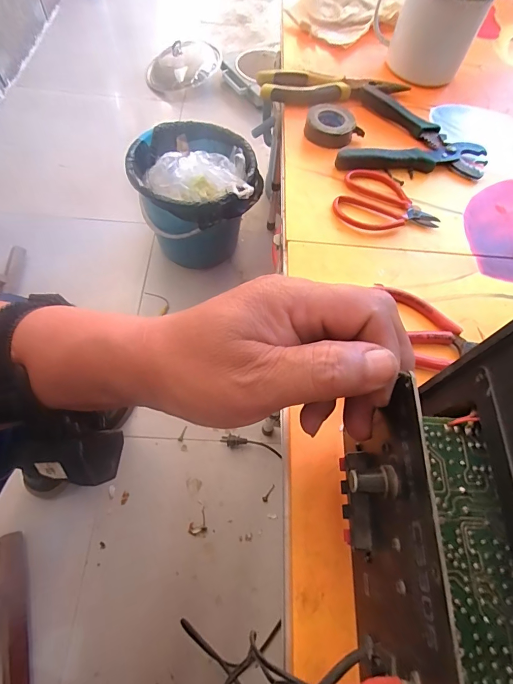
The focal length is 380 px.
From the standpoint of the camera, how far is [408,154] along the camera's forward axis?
40.0 cm

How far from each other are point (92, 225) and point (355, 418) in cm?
109.5

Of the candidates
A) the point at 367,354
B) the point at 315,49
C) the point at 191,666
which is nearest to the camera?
the point at 367,354

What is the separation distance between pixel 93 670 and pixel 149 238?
955 mm

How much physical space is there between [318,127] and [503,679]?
0.44 metres

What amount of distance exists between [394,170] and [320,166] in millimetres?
79

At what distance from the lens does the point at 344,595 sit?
0.760 ft

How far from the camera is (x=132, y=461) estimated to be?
2.497 ft

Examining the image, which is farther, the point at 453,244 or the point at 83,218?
the point at 83,218

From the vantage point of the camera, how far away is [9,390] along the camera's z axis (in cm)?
20.5

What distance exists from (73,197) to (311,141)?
0.91m

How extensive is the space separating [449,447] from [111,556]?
71.7 cm

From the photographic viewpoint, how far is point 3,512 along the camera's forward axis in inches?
26.98

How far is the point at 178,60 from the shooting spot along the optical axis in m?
1.26

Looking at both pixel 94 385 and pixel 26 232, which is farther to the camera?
pixel 26 232

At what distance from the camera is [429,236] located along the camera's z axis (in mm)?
364

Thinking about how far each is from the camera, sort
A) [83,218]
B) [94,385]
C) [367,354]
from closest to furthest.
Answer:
[367,354] < [94,385] < [83,218]

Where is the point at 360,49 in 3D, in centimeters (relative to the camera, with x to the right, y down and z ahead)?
(14.2, -39.9, 51.2)

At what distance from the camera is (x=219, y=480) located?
0.76m

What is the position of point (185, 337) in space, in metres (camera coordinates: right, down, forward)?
(-0.032, -0.002, 0.169)

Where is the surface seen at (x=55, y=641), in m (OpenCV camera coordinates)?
(-0.333, 0.495, 0.623)

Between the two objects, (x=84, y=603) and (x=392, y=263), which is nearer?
(x=392, y=263)

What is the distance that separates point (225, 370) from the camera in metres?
0.16
